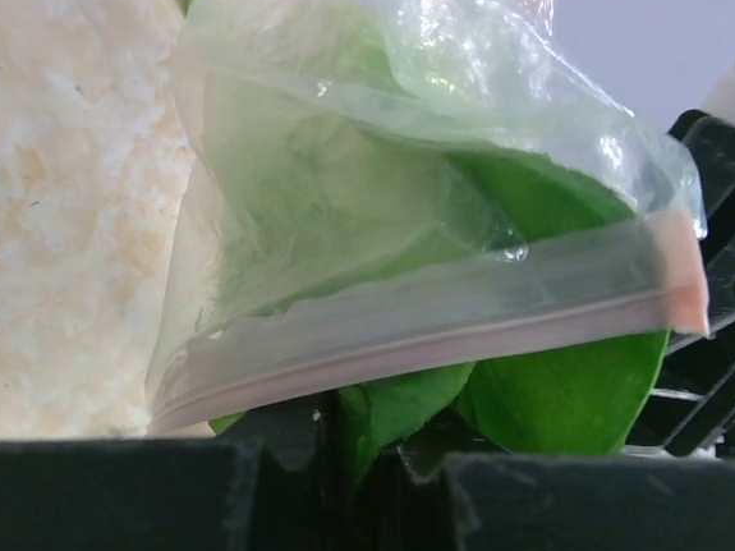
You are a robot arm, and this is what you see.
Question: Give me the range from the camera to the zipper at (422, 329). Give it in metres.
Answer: About 0.085 metres

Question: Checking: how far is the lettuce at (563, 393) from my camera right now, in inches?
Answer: About 3.8 inches

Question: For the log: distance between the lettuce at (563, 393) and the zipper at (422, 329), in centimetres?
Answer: About 3.0 centimetres

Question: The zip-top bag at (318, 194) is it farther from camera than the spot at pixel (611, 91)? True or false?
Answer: False

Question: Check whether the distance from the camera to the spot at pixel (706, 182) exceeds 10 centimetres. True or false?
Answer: True

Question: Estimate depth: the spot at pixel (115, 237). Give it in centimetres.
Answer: About 31.4 centimetres

